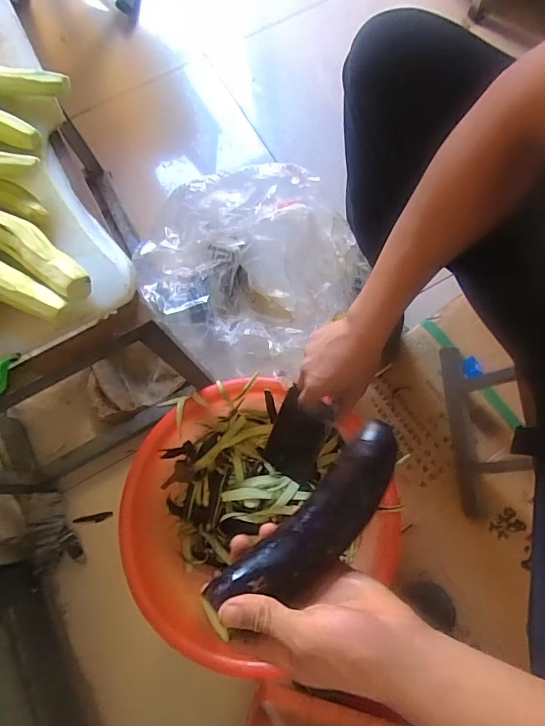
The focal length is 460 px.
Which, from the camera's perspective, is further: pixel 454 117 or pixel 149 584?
pixel 149 584

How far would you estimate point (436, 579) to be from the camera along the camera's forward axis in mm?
775

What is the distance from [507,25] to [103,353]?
132.6cm

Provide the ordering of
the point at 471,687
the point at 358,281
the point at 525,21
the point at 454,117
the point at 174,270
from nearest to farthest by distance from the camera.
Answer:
the point at 471,687 < the point at 454,117 < the point at 358,281 < the point at 174,270 < the point at 525,21

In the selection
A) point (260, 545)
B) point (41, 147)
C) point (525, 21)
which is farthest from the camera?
point (525, 21)

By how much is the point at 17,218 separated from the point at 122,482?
0.534 meters

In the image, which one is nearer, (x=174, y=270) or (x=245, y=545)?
(x=245, y=545)

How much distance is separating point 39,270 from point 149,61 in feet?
3.536

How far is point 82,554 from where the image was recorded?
2.822 ft

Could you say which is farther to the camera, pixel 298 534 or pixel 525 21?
pixel 525 21

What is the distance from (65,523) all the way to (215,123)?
1647 millimetres

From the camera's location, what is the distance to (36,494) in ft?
2.803

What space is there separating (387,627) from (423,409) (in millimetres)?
609

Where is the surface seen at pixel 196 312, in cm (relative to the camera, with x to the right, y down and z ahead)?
(-12.4, -8.6, 78.7)

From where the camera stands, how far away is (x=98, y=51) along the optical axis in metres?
1.233

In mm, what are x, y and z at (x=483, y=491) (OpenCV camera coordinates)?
(392, 235, 816)

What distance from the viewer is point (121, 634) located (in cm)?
83.8

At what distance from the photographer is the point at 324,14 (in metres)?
1.114

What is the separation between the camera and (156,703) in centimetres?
80.6

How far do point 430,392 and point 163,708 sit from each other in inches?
28.90

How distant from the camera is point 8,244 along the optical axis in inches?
20.30

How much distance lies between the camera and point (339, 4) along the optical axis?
1109mm

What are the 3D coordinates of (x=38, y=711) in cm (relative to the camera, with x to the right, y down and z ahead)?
(-34.7, 52.3, 71.4)
